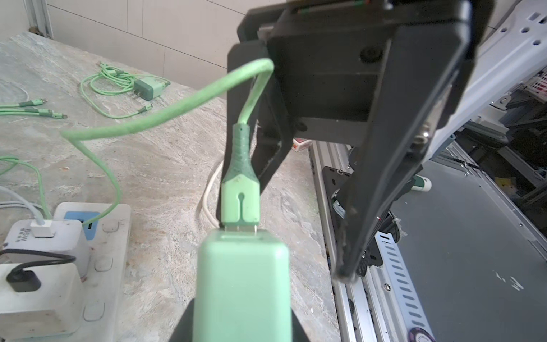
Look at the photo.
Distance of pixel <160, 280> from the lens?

26.1 cm.

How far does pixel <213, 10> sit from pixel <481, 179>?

86.0 cm.

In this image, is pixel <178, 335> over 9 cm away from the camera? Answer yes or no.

No.

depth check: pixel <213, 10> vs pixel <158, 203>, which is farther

Pixel <213, 10>.

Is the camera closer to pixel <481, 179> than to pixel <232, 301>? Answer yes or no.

No.

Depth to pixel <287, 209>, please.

42.4 cm.

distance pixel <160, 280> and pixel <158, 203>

10.5 cm.

